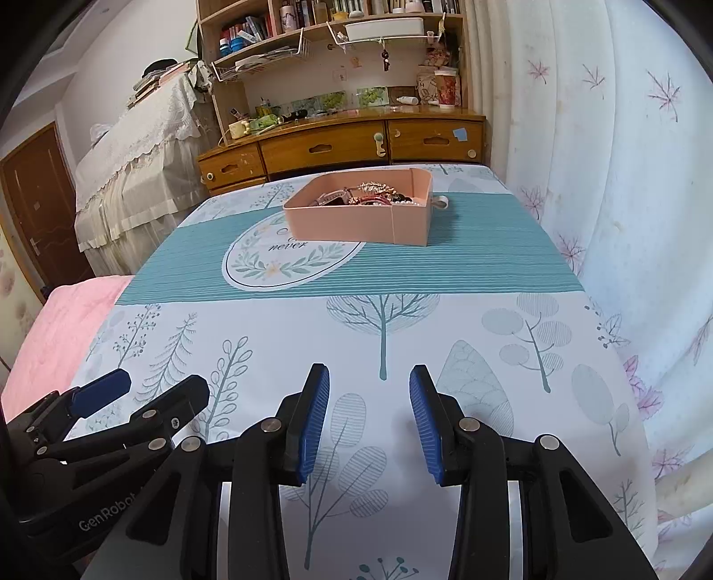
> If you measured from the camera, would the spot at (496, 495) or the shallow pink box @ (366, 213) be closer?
the spot at (496, 495)
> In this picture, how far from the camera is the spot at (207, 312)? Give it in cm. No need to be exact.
28 centimetres
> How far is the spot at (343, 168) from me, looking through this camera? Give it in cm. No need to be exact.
97 centimetres
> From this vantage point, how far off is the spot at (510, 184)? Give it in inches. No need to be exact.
25 inches
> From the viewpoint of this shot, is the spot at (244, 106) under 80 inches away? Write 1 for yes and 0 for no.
1
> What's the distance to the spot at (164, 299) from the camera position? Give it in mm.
314 millimetres
